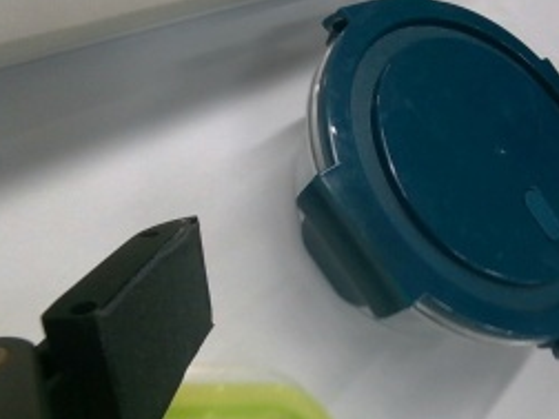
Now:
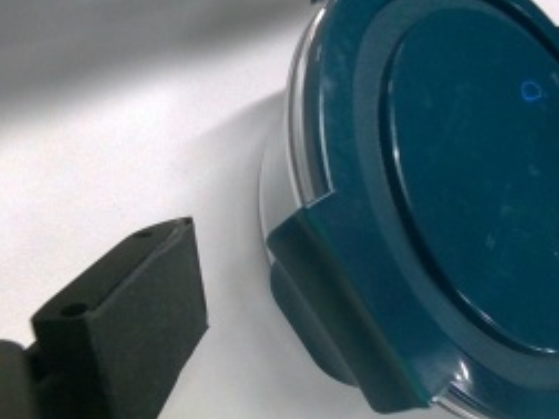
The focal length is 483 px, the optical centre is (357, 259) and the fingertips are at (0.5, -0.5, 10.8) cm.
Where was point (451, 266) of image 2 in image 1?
[429, 217]
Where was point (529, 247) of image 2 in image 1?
[495, 204]
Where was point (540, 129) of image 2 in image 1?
[507, 120]
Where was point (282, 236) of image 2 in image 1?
[307, 192]
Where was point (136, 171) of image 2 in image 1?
[207, 176]
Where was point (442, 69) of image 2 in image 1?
[421, 79]
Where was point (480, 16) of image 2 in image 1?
[455, 42]
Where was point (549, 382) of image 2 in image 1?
[514, 303]
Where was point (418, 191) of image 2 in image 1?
[401, 165]
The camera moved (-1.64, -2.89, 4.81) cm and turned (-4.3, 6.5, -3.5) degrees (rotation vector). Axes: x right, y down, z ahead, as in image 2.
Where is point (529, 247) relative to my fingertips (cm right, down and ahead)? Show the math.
Match in image 1: (495, 204)
Lens distortion: small
With the camera's turn undone = (495, 204) rotated by (4.3, -6.5, 3.5) degrees = (443, 176)
Parallax in x = 443 − 529 = -86 px
Pixels from centre = 443 − 357 = 86 px
Depth = (focal length × move right − pixels from centre × move ahead) ÷ parallax = (483 × (-1.64) − 86 × 4.81) ÷ (-86) = (-792.12 − 413.66) ÷ (-86) = -1205.78 ÷ (-86) = 14.0 cm
Right of the camera = (x − centre x) × depth ÷ focal length = (529 − 357) × 14.0 ÷ 483 = 5.0 cm
Down from the camera = (y − centre y) × depth ÷ focal length = (247 − 259) × 14.0 ÷ 483 = -0.3 cm
Offset = (right, down, depth) − fingertips = (5.0, -0.3, 14.0) − (0.5, -0.5, 10.8) = (4.5, 0.2, 3.2) cm
Between the fingers? no
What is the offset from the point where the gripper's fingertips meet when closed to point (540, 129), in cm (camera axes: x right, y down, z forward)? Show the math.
Match in image 1: (507, 120)
Lens distortion: small
With the camera's turn undone = (507, 120) rotated by (4.3, -6.5, 3.5) degrees = (461, 92)
Parallax in x = 461 − 540 = -79 px
Pixels from centre = 461 − 357 = 104 px
Depth = (focal length × move right − pixels from centre × move ahead) ÷ parallax = (483 × (-1.64) − 104 × 4.81) ÷ (-79) = (-792.12 − 500.24) ÷ (-79) = -1292.36 ÷ (-79) = 16.4 cm
Right of the camera = (x − centre x) × depth ÷ focal length = (540 − 357) × 16.4 ÷ 483 = 6.2 cm
Down from the camera = (y − centre y) × depth ÷ focal length = (129 − 259) × 16.4 ÷ 483 = -4.4 cm
Offset = (right, down, depth) − fingertips = (6.2, -4.4, 16.4) − (0.5, -0.5, 10.8) = (5.7, -3.9, 5.6) cm
Between the fingers? no
